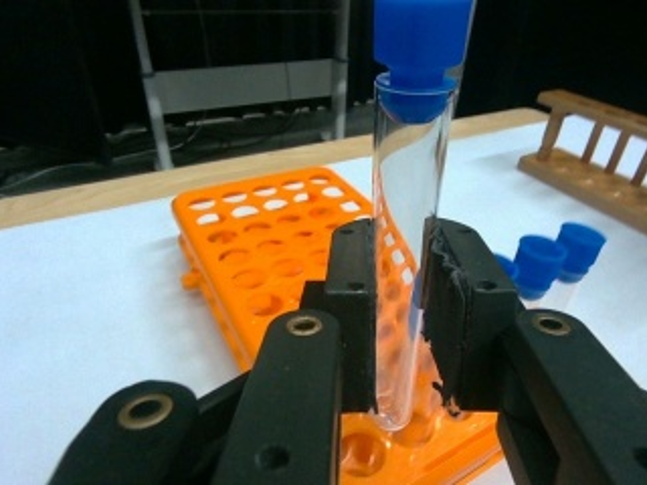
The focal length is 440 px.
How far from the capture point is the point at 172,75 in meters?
1.616

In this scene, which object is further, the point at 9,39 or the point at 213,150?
the point at 213,150

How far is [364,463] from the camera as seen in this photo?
0.161 meters

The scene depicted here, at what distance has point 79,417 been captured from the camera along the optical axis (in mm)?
227

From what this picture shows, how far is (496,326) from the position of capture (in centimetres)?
7.3

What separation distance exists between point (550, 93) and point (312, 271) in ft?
1.120

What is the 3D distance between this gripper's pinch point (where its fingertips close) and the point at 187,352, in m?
0.186

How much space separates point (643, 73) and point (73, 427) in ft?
3.997

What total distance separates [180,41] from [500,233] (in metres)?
1.787

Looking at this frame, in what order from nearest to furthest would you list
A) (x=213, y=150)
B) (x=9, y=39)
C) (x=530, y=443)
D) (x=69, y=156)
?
1. (x=530, y=443)
2. (x=9, y=39)
3. (x=69, y=156)
4. (x=213, y=150)

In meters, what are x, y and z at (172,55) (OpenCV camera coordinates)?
(-0.601, -0.754, 1.818)

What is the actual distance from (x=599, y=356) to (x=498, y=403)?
2.3 centimetres

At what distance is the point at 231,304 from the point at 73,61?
149.1 centimetres

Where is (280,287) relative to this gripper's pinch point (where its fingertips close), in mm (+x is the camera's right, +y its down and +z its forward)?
(-42, 16, 123)

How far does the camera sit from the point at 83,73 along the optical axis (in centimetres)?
141.5

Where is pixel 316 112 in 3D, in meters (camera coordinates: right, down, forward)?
(-0.033, -0.713, 2.413)

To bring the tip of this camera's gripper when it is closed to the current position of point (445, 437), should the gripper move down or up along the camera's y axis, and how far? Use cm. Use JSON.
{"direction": "down", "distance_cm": 6.8}

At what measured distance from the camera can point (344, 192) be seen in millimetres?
325

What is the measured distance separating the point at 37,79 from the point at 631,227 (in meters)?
1.712

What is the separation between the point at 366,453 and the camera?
164mm

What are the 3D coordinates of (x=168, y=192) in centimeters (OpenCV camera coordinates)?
(-15.2, -4.9, 44.9)

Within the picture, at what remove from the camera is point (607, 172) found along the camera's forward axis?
439 mm

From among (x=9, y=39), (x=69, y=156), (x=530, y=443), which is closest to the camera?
(x=530, y=443)

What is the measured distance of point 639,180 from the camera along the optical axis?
41.4 centimetres

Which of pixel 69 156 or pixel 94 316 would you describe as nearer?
pixel 94 316

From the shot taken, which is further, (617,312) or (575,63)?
(575,63)

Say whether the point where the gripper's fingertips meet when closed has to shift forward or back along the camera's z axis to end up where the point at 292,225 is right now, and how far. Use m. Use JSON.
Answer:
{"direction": "forward", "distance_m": 0.176}
